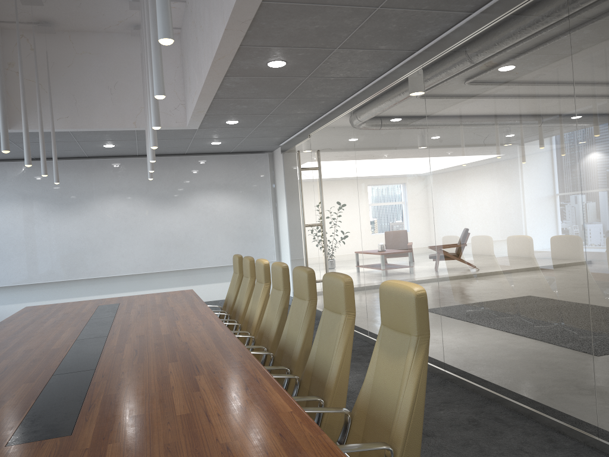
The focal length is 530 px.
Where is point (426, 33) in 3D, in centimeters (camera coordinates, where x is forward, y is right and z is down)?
(509, 117, -188)

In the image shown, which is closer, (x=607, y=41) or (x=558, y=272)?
(x=607, y=41)

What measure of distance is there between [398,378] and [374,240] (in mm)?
4487

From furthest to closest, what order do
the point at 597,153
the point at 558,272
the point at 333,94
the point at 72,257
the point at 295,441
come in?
the point at 72,257, the point at 333,94, the point at 558,272, the point at 597,153, the point at 295,441

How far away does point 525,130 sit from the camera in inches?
166

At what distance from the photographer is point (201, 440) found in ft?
7.13

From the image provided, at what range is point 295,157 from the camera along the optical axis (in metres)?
10.4

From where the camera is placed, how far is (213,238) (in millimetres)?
11701

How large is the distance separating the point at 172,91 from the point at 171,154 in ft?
10.2

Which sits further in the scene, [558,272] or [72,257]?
[72,257]

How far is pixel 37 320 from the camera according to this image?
19.6ft

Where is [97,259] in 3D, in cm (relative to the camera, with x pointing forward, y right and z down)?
(1099, -432, 64)

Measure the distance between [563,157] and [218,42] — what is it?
10.3ft

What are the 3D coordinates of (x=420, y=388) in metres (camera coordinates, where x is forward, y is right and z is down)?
(2.60, 0.57, 0.79)

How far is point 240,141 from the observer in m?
10.6

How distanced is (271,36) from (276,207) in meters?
7.55

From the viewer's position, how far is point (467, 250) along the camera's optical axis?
5.08m

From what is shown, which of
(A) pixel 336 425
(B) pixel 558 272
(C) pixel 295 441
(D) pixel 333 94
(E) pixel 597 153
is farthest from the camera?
(D) pixel 333 94

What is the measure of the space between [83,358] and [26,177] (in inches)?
319

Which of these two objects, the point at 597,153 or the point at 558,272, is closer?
the point at 597,153

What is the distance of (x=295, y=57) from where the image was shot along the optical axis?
18.1 ft

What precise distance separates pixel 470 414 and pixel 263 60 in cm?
399

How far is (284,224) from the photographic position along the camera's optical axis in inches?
461
